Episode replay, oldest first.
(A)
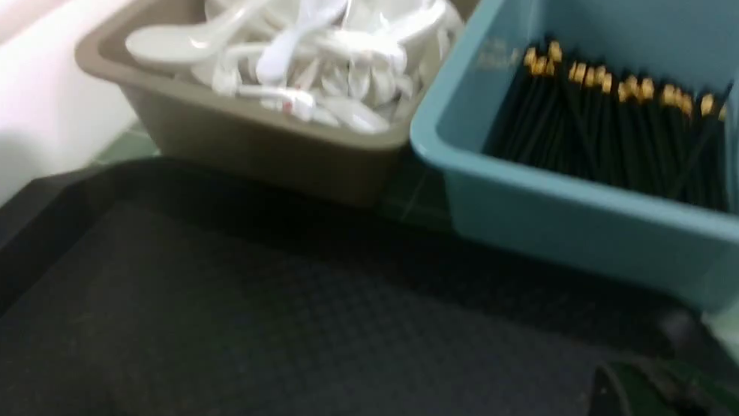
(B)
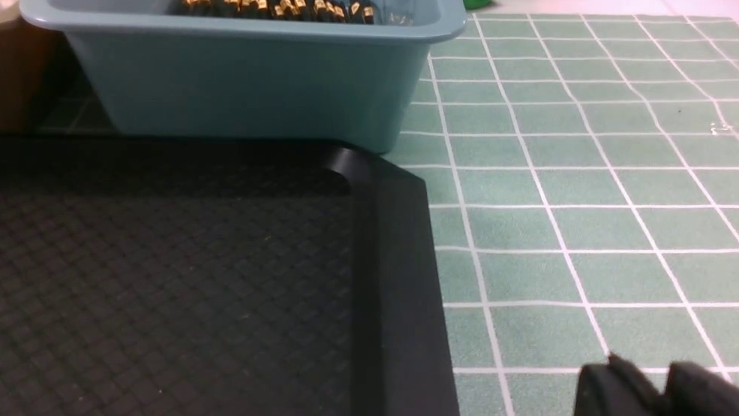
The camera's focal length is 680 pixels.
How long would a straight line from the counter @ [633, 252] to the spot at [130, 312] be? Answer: approximately 9.7 inches
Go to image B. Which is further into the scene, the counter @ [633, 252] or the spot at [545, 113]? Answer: the spot at [545, 113]
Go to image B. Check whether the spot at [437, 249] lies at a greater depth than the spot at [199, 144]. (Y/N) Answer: N
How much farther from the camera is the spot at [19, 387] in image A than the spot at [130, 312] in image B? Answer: 2.1 inches
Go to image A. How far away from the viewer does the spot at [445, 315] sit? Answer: approximately 15.4 inches
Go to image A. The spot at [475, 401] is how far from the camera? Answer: approximately 13.7 inches
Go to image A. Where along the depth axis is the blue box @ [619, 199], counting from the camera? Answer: approximately 13.1 inches
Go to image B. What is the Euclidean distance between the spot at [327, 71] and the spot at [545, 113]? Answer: approximately 6.8 inches
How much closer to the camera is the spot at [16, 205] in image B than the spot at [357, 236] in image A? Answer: 2.6 inches
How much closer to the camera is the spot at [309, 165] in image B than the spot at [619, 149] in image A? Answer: 3.9 inches
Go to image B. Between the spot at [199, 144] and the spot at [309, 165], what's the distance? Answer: approximately 2.6 inches
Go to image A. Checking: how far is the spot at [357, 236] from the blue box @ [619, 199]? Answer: approximately 6.6 inches
